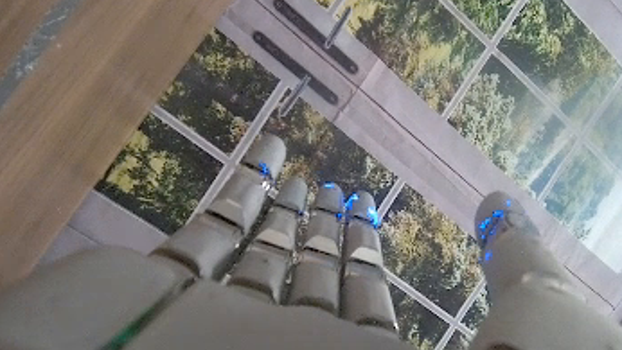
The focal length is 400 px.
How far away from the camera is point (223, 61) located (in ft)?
1.735

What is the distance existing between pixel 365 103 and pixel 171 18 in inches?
9.63

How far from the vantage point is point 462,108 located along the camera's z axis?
1.813ft

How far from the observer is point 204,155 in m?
0.536

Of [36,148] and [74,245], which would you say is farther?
[74,245]

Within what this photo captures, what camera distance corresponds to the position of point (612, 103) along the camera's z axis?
0.560 metres

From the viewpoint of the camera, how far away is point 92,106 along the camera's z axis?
0.379 meters

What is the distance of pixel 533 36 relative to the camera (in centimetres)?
54.9

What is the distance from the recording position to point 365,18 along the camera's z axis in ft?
1.761

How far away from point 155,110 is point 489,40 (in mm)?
446

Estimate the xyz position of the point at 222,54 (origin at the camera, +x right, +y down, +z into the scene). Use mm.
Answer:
(-101, -132, 528)

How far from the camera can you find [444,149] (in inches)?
21.87

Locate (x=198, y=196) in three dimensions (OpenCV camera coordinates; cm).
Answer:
(-13.6, 2.8, 53.9)

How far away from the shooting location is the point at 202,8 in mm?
451

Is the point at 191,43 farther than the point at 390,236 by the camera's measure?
No

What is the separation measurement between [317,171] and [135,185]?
220 millimetres

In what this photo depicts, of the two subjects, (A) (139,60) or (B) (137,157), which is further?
(B) (137,157)

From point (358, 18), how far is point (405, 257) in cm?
30.8

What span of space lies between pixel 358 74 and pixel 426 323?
13.83 inches

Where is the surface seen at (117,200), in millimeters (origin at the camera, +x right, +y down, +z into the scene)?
(-227, 31, 533)

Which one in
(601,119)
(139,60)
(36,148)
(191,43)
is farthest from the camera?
(601,119)

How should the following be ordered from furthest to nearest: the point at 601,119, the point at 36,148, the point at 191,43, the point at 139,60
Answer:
the point at 601,119 > the point at 191,43 > the point at 139,60 > the point at 36,148

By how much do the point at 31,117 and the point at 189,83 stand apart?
0.235m
